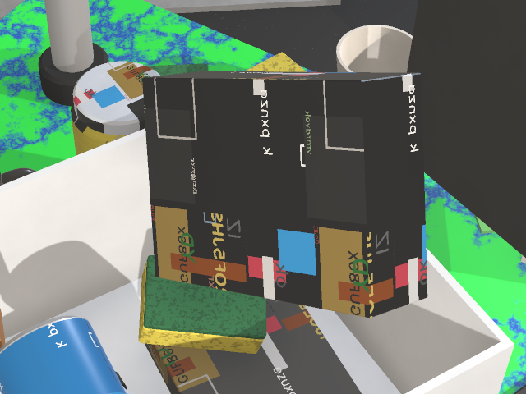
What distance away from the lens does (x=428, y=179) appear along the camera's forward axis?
3.639 ft

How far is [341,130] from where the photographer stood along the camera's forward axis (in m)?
0.73

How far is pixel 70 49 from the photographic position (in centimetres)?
112.1

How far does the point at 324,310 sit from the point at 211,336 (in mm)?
132

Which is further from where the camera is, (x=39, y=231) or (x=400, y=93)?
(x=39, y=231)

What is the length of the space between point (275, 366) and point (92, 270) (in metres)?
0.17

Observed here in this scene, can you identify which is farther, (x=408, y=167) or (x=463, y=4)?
(x=463, y=4)

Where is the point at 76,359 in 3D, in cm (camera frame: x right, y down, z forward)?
(-12.3, 10.7, 77.6)

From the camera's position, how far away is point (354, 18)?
108.58 inches

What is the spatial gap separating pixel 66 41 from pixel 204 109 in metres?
0.34

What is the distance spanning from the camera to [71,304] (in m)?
0.99

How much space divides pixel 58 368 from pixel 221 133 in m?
0.19

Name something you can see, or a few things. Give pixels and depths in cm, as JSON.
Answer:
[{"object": "sponge", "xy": [199, 315], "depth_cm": 89.9}]

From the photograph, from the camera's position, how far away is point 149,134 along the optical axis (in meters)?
0.86

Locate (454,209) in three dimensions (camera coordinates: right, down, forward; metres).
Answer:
(0.176, 0.012, 1.084)

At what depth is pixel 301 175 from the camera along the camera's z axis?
765 millimetres

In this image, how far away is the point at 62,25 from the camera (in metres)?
1.10

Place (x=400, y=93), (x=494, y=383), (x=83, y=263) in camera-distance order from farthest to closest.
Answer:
(x=83, y=263), (x=494, y=383), (x=400, y=93)
